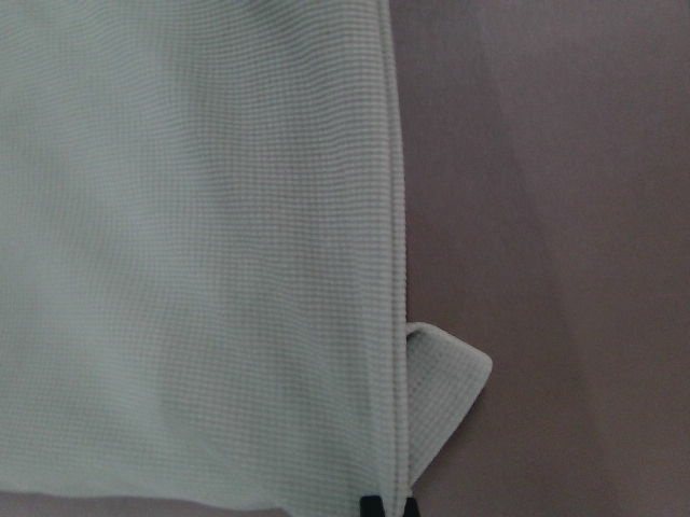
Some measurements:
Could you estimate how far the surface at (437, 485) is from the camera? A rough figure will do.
Maybe 7 inches.
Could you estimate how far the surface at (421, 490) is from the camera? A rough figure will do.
Maybe 7 inches.
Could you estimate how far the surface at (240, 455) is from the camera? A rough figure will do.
Maybe 7 inches.
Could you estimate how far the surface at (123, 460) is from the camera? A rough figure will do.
Maybe 7 inches.
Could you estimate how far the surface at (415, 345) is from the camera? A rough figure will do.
Maybe 6 inches.
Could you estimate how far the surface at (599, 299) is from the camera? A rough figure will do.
Maybe 6 inches.
